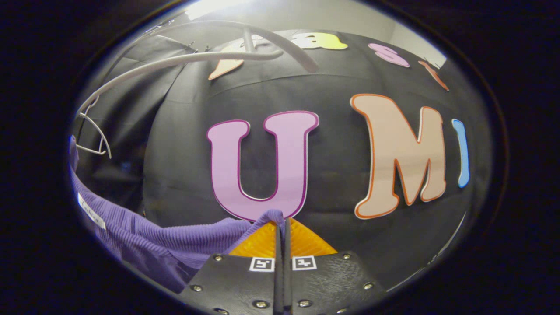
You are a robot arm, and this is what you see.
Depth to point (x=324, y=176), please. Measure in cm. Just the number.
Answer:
24.9
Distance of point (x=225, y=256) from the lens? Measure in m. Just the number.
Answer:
0.062
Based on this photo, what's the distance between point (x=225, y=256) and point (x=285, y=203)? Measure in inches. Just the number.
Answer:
7.9
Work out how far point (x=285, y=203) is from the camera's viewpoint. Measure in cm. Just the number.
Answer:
25.5
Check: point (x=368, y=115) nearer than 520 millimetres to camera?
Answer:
Yep.
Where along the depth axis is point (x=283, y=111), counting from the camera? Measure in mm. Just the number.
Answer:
292
